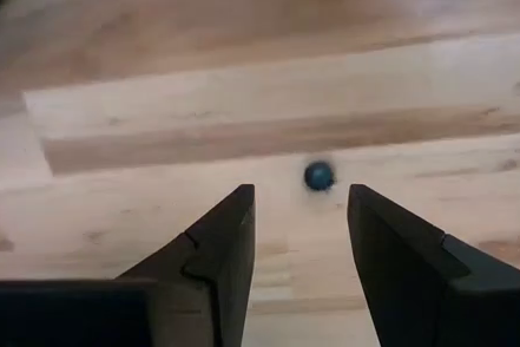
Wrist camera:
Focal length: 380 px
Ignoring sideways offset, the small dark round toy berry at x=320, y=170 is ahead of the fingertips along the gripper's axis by 0.060 m.
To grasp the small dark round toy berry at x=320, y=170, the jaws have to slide right.
